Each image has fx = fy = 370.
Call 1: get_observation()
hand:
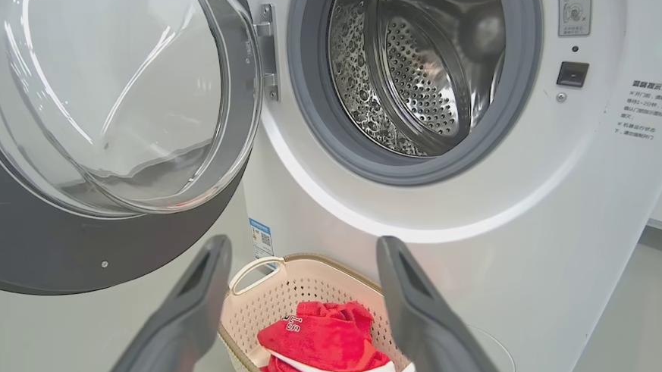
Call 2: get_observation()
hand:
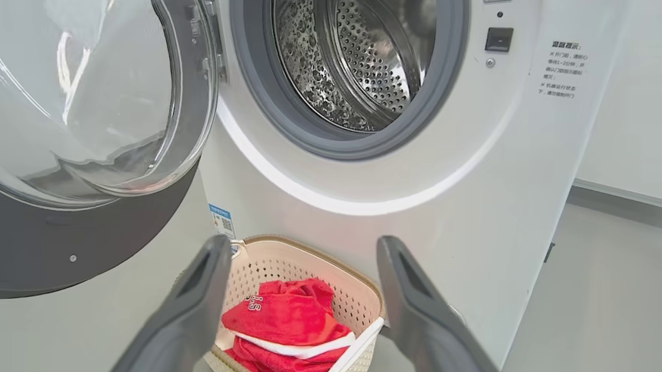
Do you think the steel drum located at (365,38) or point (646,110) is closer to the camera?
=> steel drum located at (365,38)
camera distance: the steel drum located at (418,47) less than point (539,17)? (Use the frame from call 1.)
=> no
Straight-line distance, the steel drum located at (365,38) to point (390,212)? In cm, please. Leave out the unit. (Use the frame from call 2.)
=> 21.7
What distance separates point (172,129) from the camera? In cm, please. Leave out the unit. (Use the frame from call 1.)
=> 40.1
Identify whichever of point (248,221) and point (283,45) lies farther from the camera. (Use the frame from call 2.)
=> point (248,221)
